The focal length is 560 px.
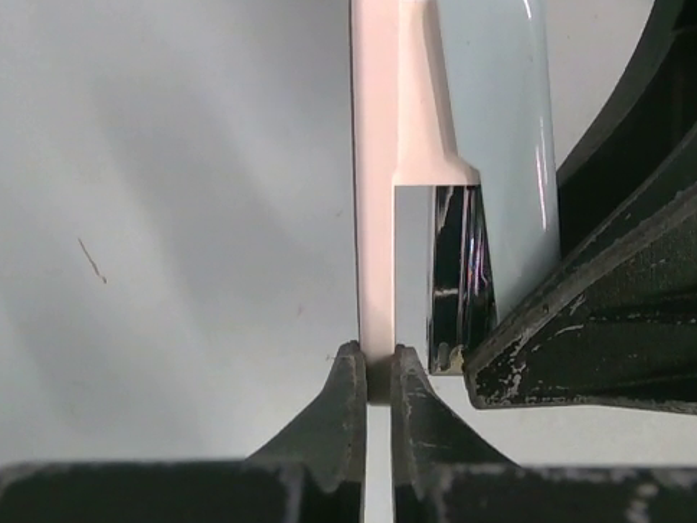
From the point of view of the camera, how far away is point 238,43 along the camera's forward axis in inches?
11.59

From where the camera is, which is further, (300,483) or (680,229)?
(680,229)

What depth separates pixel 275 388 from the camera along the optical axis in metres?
0.275

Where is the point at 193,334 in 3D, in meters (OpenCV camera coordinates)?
(-0.075, 0.036, 0.278)

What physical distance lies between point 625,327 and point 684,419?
0.206 m

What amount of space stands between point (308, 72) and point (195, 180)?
0.080 meters

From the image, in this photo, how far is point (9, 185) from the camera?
286mm

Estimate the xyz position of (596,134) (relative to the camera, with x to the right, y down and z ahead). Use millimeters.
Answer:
(65, -33, 144)

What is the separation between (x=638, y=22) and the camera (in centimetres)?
29.6

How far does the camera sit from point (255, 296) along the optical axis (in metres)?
0.280

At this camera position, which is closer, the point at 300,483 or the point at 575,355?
the point at 300,483

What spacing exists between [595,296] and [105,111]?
25.9 cm

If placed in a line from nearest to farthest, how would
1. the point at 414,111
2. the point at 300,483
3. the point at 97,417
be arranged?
1. the point at 300,483
2. the point at 414,111
3. the point at 97,417

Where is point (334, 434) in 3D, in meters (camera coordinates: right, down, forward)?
(-0.002, 0.026, 0.084)

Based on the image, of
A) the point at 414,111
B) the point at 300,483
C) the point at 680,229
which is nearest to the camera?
the point at 300,483

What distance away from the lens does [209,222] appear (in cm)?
28.4

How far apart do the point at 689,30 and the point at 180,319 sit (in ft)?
0.774

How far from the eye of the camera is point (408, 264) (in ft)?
0.922

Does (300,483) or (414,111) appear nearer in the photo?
(300,483)

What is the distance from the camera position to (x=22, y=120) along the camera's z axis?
0.950 ft

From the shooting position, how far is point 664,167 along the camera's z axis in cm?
10.8

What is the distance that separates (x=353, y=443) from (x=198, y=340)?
0.209m

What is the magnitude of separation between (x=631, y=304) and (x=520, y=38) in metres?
0.061
